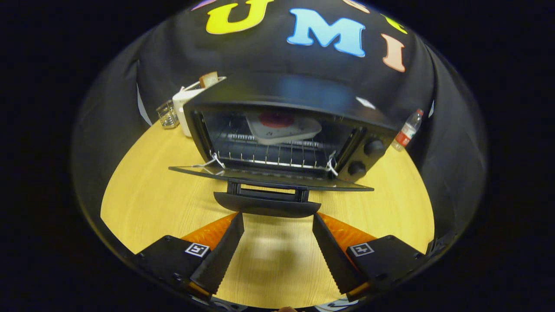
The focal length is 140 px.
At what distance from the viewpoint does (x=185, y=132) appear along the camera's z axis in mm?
344

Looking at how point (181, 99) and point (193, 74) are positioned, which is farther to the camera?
point (193, 74)

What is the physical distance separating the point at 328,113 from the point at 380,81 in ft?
2.194

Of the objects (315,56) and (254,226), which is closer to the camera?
(254,226)

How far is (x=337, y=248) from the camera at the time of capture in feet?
0.237

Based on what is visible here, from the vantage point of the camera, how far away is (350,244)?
0.239ft

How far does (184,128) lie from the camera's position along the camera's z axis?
0.331 meters

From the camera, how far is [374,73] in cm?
43.3

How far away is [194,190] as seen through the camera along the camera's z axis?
0.219 metres

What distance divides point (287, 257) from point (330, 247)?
10.9 cm

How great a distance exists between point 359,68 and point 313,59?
0.752 ft

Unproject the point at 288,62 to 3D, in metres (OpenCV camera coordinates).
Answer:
(0.030, -0.466, 0.455)

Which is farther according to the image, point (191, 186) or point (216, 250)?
point (191, 186)

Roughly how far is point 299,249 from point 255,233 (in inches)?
2.81

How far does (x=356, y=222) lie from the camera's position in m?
0.193

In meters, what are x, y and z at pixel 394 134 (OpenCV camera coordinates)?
(0.174, -0.041, 0.158)

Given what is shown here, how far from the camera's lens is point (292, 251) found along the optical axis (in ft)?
0.514
